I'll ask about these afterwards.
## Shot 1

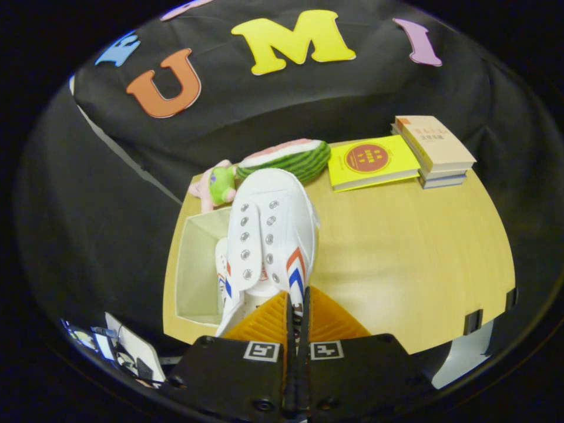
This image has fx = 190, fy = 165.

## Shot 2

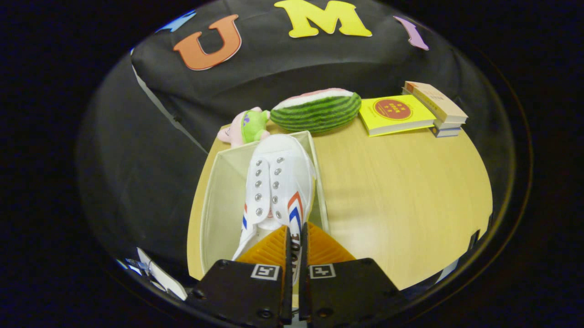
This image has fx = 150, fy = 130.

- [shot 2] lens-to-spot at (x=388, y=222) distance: 9.9 in
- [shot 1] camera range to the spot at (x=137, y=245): 28.3 in
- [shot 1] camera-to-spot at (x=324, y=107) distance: 23.1 in
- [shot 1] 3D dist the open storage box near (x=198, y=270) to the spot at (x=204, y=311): 4.8 in
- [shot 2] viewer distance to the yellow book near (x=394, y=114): 15.3 in
